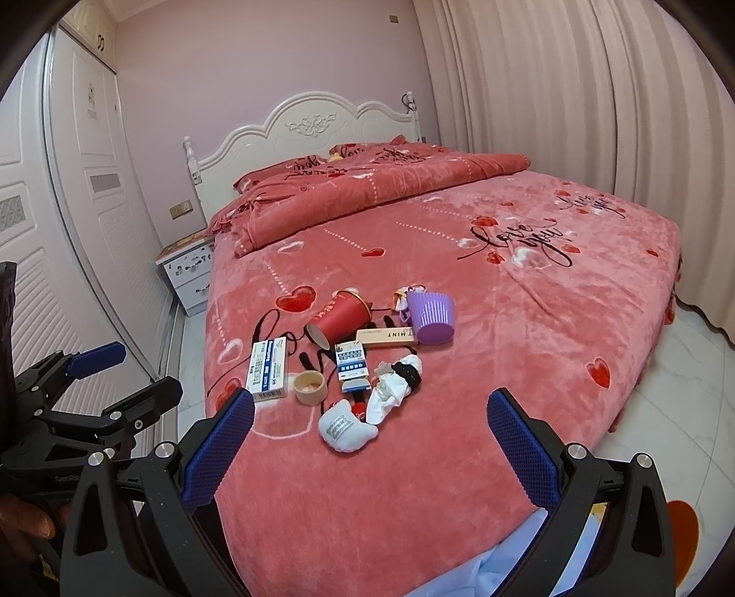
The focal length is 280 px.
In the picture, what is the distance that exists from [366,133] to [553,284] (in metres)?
2.052

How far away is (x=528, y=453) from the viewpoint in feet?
0.245

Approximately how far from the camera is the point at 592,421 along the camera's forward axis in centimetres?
25.2

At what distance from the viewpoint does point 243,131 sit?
5.044 feet

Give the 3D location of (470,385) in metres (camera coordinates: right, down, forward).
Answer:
(0.125, 0.089, 0.317)

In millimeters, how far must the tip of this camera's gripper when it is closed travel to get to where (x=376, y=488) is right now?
171

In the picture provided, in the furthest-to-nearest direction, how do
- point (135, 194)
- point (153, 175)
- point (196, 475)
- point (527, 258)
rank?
point (153, 175) > point (135, 194) > point (527, 258) > point (196, 475)

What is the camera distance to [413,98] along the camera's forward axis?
75.95 inches

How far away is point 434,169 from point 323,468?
1.188 metres

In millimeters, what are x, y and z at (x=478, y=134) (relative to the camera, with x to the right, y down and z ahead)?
(873, -1374, 1773)

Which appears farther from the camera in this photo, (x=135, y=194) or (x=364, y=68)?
(x=364, y=68)

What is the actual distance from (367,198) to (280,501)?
38.44 inches

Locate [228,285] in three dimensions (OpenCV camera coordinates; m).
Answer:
(-0.369, -0.068, 0.697)

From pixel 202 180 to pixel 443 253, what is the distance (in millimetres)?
1787

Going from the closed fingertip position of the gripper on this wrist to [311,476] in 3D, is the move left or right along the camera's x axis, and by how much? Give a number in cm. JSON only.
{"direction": "left", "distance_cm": 5.8}

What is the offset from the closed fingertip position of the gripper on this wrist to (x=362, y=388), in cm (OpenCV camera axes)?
(-0.5, 5.4, 19.9)

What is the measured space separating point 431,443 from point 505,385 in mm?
118

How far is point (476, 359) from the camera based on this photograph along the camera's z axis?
0.348 meters

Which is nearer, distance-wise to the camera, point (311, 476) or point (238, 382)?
point (311, 476)

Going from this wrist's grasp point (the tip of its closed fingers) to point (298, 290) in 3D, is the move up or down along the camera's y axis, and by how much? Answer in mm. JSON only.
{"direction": "up", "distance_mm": 81}

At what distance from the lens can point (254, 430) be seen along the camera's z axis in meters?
0.308

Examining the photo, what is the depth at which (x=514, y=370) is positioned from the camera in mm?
322

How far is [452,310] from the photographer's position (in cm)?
37.6

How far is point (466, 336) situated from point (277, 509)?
0.327 meters

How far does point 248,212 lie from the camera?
112.8 centimetres

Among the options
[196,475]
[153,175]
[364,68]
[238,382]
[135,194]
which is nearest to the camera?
[196,475]
